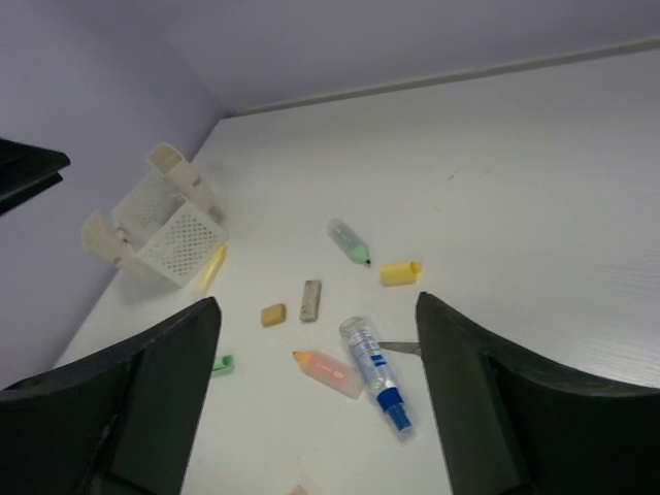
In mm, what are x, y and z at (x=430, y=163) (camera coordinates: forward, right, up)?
(554, 134, 119)

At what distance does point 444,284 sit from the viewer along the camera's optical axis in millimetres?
444

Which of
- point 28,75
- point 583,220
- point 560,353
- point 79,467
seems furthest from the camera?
point 28,75

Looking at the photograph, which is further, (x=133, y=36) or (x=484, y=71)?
(x=133, y=36)

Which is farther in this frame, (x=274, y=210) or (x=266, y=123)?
(x=266, y=123)

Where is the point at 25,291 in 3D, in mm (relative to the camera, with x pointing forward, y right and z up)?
(732, -557, -73)

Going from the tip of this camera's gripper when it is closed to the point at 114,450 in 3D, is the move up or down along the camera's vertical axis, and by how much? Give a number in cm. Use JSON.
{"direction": "down", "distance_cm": 1.8}

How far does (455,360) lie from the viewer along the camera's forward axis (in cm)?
10.0

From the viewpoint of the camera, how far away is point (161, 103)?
0.889 metres

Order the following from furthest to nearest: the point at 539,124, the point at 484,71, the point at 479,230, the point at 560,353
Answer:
the point at 484,71 → the point at 539,124 → the point at 479,230 → the point at 560,353

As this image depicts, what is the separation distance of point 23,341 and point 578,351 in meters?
0.874

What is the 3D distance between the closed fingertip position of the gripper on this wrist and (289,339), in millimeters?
376

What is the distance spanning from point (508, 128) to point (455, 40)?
19.6 centimetres

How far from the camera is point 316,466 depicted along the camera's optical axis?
0.406m

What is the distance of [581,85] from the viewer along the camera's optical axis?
0.498 metres

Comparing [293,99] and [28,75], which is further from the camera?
[293,99]

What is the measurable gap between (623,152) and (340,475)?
1.437 ft

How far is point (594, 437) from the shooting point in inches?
2.00

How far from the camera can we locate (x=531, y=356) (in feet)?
0.289

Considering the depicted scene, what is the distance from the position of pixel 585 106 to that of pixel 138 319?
735 millimetres

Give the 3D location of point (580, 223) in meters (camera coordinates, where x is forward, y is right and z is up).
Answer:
(0.405, 0.249, 0.028)

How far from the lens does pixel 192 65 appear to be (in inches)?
36.48

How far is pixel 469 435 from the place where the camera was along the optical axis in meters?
0.091

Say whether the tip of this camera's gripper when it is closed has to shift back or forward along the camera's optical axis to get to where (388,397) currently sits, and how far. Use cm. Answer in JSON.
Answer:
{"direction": "forward", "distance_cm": 23.3}

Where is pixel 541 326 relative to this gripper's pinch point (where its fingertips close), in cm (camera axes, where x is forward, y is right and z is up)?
(22.2, 19.7, -5.0)

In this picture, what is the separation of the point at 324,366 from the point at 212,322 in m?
0.333

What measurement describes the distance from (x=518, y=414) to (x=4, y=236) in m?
0.874
